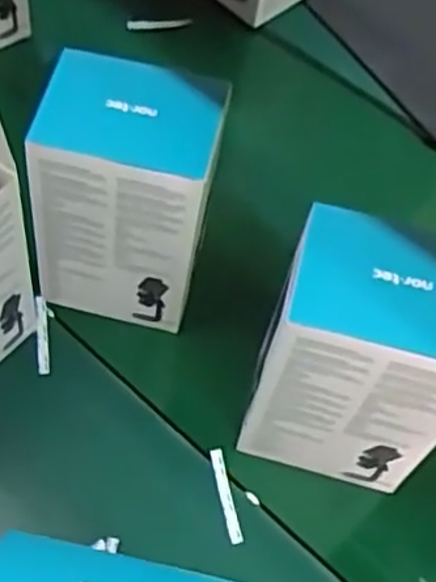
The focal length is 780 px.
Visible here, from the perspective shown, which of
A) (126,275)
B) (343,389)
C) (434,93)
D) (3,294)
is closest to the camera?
(343,389)

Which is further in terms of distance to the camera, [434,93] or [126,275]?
[434,93]

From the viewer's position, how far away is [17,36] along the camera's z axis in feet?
3.37

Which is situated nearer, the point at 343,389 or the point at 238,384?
the point at 343,389

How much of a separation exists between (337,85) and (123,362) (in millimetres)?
512

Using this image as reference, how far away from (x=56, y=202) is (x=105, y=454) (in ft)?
0.79

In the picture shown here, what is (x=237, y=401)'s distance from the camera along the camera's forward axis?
0.77 metres

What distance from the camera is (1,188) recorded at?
59.3 centimetres

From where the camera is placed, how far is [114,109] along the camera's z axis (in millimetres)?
660

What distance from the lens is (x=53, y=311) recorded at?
810 mm

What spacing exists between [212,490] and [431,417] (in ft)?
0.69

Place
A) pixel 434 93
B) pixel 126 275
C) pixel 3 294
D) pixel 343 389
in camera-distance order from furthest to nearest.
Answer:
pixel 434 93
pixel 126 275
pixel 3 294
pixel 343 389

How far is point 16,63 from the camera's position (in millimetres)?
1033

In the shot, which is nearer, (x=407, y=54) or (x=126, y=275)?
(x=126, y=275)

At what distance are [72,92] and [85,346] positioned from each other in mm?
255

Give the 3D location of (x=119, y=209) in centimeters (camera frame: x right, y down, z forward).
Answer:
(-8.5, -6.9, 67.3)

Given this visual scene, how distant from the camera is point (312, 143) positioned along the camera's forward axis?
1.10 m

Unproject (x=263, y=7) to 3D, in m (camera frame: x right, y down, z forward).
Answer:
(0.055, -0.369, 1.091)

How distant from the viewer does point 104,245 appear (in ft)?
2.36

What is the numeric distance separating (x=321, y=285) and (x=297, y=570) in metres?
0.27

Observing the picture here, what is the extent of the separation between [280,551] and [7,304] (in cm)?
33.6

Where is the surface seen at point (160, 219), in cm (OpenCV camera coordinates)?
(-5.1, -6.0, 67.9)

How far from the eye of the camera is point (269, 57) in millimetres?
1094
